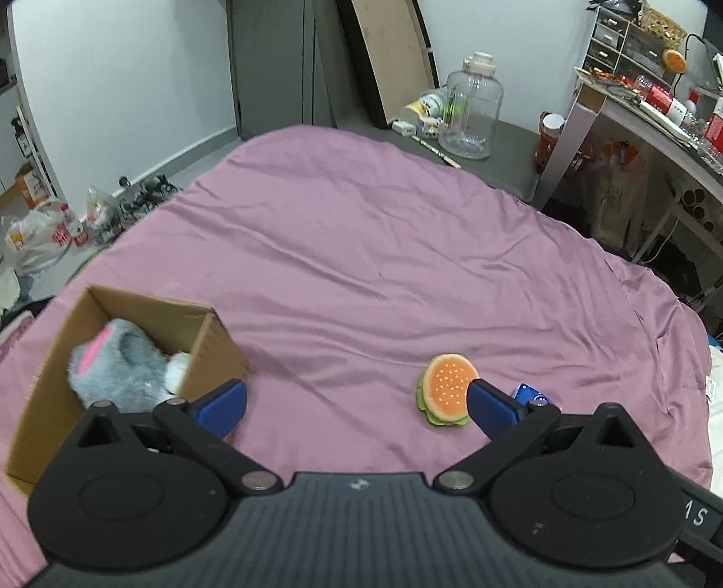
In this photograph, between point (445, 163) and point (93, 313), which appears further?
point (445, 163)

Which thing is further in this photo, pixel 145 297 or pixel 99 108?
pixel 99 108

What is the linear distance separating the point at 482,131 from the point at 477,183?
206 mm

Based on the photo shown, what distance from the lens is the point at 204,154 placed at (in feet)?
4.47

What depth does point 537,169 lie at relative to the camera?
0.63m

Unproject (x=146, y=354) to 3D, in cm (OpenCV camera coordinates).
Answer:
(-18.2, 4.6, 24.7)

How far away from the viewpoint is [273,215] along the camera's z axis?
419mm

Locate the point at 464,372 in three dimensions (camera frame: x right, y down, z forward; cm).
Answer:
(8.6, 5.7, 26.1)

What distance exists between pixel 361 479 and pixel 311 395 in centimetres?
22.5

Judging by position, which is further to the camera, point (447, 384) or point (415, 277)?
point (415, 277)

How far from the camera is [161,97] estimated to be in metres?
1.01

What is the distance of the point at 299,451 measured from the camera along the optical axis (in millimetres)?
247

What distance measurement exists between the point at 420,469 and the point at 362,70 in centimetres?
72.5

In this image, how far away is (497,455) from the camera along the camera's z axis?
0.222ft

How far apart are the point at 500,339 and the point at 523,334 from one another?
1.17 inches

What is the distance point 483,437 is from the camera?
0.25 m

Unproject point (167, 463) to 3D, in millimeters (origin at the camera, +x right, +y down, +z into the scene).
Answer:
(-41, 35, 58)

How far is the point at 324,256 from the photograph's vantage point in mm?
378

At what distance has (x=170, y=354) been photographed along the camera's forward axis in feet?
0.91

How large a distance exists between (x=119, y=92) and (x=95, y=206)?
17.62 inches

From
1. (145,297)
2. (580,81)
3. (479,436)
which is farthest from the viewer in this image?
(580,81)

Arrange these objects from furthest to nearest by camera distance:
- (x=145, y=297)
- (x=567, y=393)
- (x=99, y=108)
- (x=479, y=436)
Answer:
1. (x=99, y=108)
2. (x=567, y=393)
3. (x=479, y=436)
4. (x=145, y=297)

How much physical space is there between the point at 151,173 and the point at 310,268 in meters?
1.25
